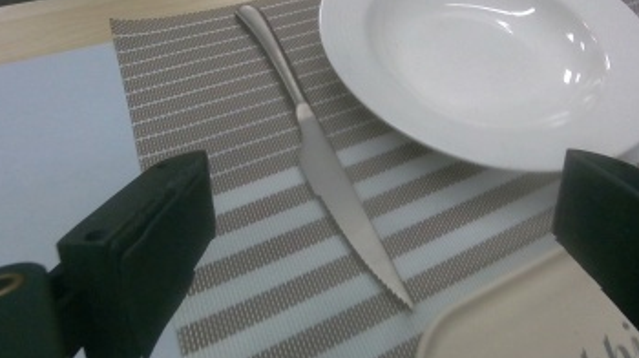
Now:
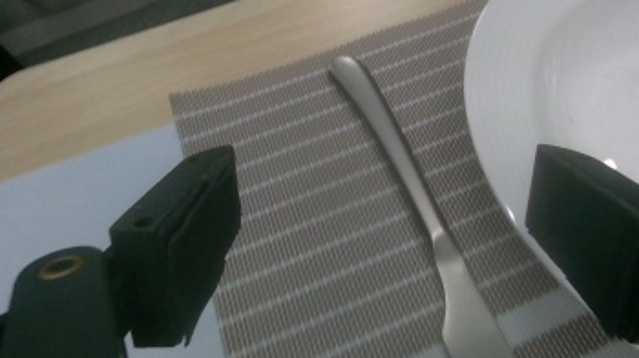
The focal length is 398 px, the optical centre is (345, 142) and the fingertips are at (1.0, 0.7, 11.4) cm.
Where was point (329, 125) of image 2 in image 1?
[233, 47]
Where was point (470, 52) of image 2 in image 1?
[322, 3]
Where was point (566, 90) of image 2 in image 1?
[394, 30]
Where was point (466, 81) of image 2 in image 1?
[320, 21]
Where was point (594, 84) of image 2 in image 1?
[414, 29]
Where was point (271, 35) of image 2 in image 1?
out of view
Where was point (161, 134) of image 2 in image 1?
[100, 48]
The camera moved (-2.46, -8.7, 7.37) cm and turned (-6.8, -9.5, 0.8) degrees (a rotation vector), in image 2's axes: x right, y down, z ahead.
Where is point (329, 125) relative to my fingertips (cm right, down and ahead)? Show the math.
Same point in image 1: (233, 47)
Lens distortion: small
Without the rotation = (233, 47) rotated by (6.8, 9.5, -0.8) degrees = (297, 0)
Parallax in y = 0 - 125 = -125 px
Pixels from centre = 0 - 142 = -142 px
Depth = (focal length * move down - pixels from centre * move ahead) / parallax = (398 * (-8.7) - (-142) * 7.37) / (-125) = (-3462.6 - (-1046.54)) / (-125) = -2416.06 / (-125) = 19.3 cm
Right of the camera = (x - centre x) * depth / focal length = (329 - 345) * 19.3 / 398 = -0.8 cm
Down from the camera = (y - centre y) * depth / focal length = (125 - 142) * 19.3 / 398 = -0.8 cm
From the fingertips = (right, down, depth) - fingertips = (-0.8, -0.8, 19.3) - (1.0, 0.7, 11.4) = (-1.8, -1.5, 7.9) cm
If I closed now, would that point be between the fingertips? no
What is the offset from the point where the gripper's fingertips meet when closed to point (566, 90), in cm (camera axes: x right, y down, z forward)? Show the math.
Same point in image 1: (394, 30)
Lens distortion: small
Without the rotation = (394, 30) rotated by (6.8, 9.5, -0.8) degrees = (465, -29)
Parallax in y = -29 - 90 = -119 px
Pixels from centre = -29 - 142 = -171 px
Depth = (focal length * move down - pixels from centre * move ahead) / parallax = (398 * (-8.7) - (-171) * 7.37) / (-119) = (-3462.6 - (-1260.27)) / (-119) = -2202.33 / (-119) = 18.5 cm
Right of the camera ≈ 10.4 cm
Down from the camera ≈ -2.5 cm
From the fingertips = (right, down, depth) - fingertips = (10.4, -2.5, 18.5) - (1.0, 0.7, 11.4) = (9.4, -3.2, 7.1) cm
If I closed now, would that point be between the fingertips? no
